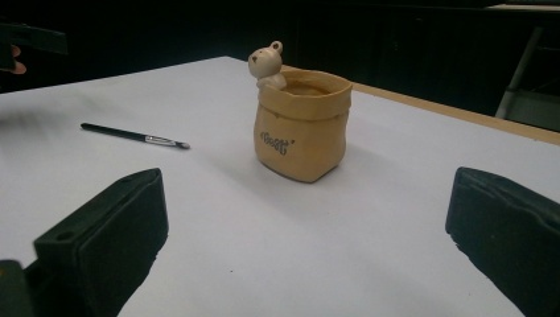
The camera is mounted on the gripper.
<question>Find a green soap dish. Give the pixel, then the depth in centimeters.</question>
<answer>Green soap dish not found</answer>
